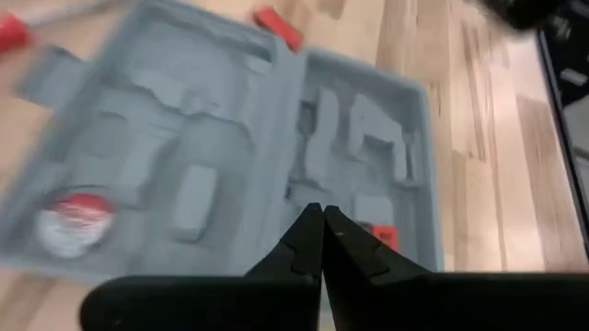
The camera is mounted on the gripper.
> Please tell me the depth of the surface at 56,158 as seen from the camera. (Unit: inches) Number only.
6.9
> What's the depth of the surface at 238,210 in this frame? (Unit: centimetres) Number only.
19.2
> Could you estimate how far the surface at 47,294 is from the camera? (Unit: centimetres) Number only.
15.4
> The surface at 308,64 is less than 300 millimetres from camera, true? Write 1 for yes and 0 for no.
1
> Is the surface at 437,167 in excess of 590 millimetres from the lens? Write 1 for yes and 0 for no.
0
